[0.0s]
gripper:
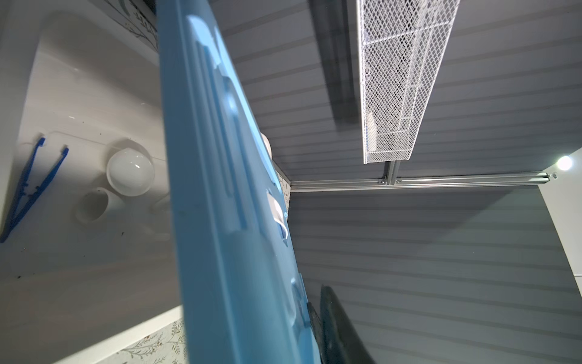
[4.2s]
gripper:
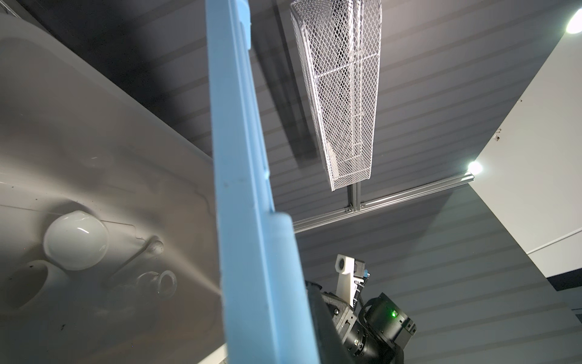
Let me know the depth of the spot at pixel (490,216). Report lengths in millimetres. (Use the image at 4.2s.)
780 millimeters

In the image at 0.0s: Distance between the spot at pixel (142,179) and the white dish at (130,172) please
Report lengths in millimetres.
20 millimeters

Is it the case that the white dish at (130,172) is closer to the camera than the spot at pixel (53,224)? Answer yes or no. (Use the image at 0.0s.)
no

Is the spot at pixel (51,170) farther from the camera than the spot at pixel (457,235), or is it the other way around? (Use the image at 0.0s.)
the spot at pixel (457,235)

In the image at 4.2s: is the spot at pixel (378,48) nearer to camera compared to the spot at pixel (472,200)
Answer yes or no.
yes

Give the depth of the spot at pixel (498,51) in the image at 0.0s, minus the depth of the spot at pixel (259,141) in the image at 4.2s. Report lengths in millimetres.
310 millimeters

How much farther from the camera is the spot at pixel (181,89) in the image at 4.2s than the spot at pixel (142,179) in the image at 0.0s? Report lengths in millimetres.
85 millimeters

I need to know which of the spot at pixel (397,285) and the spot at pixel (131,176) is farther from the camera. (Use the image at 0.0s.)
the spot at pixel (397,285)

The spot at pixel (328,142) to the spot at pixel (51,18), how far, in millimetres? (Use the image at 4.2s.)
483 millimeters

